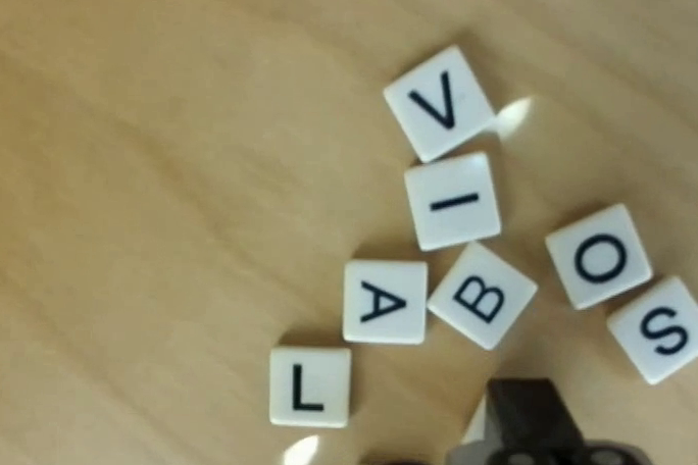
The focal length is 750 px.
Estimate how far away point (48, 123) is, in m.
0.17
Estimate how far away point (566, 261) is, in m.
0.17
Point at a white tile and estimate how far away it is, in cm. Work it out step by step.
Position in the image: (596, 249)
Opposite edges: (558, 274), (639, 239)
Apparent span = √((639 − 558)² + (274 − 239)²) = 88 px
Real span ≈ 1.9 cm
Depth = focal length × real span / apparent span = 750 × 1.9 / 88 = 16.2 cm
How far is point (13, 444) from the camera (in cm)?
18.4
